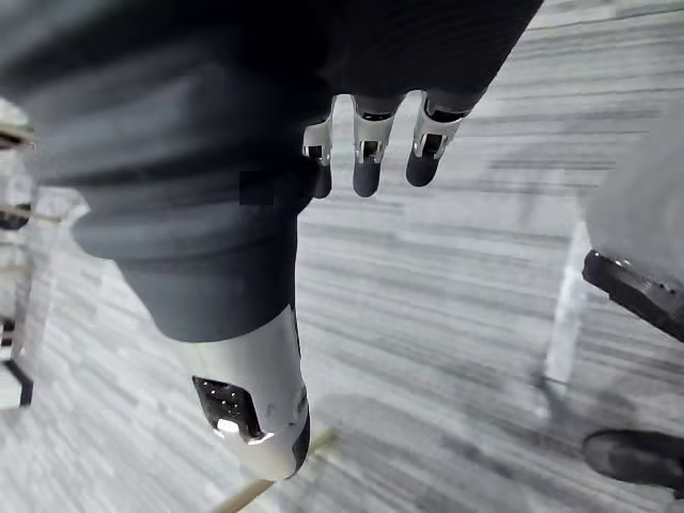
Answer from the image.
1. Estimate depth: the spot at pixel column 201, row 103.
roughly 4.3 cm
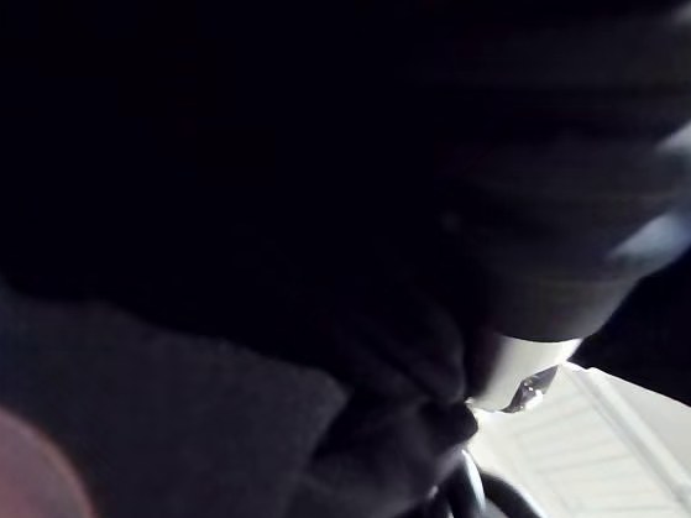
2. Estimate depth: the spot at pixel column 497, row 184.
roughly 6.5 cm
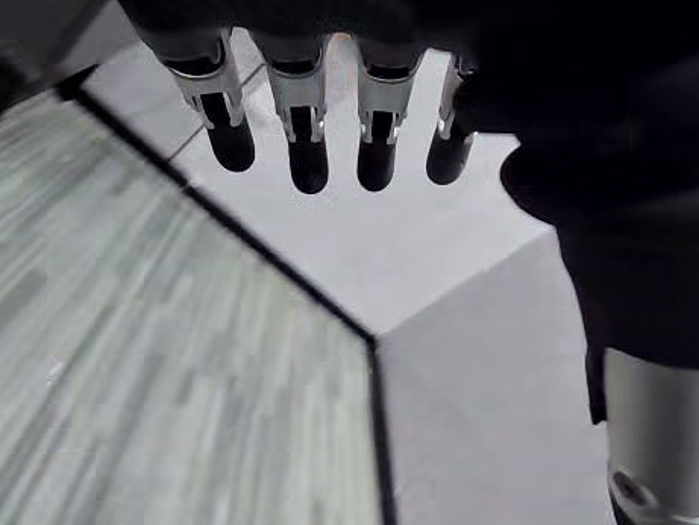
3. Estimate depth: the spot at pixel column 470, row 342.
roughly 131.1 cm
